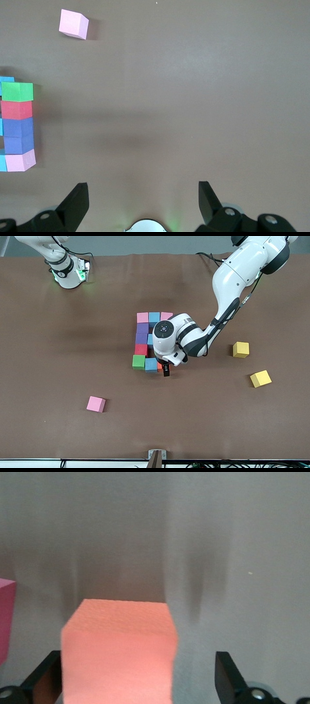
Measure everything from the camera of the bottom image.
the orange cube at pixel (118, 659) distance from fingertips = 5cm.
